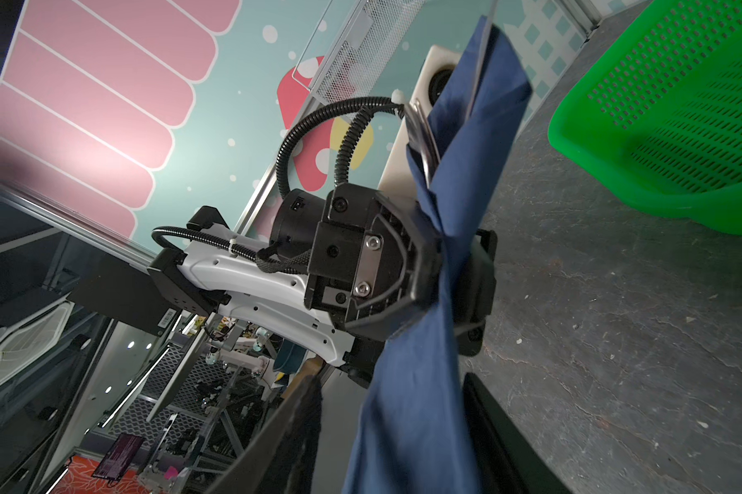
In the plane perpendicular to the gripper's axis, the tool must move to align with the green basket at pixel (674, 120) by 34 centimeters right and 5 centimeters up.
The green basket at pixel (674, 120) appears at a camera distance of 33 centimeters.
